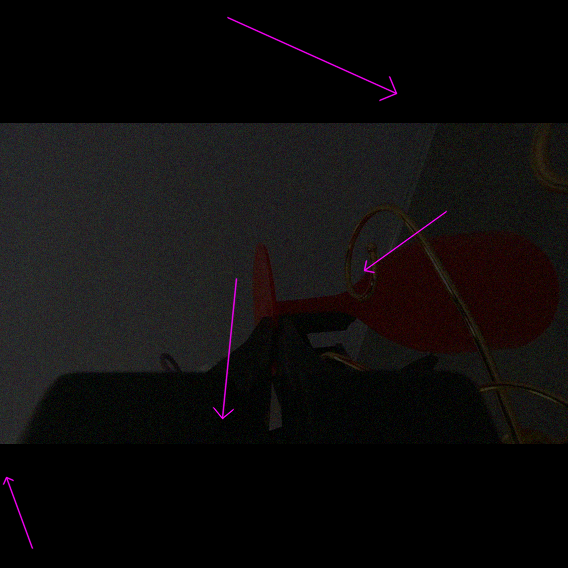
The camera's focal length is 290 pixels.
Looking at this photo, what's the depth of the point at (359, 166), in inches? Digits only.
24
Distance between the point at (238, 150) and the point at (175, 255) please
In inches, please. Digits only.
9
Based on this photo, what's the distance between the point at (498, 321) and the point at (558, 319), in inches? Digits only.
11
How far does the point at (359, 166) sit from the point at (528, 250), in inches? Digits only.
20
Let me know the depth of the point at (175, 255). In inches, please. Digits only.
23
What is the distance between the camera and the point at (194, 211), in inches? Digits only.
22
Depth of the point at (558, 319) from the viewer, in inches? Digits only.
13
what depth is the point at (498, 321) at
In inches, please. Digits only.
7
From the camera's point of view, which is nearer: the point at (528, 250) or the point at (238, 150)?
point at (528, 250)
